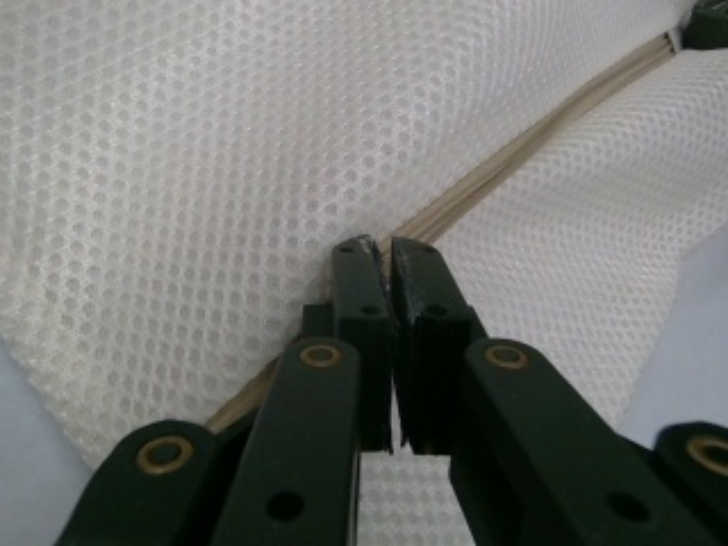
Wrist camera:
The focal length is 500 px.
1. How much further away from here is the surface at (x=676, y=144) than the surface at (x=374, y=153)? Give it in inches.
Around 2.7 inches
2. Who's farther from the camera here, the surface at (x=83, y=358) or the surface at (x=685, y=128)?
The surface at (x=685, y=128)
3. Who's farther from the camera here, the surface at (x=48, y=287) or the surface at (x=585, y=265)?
The surface at (x=585, y=265)
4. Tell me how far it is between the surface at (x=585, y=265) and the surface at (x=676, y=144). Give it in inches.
Around 2.3 inches
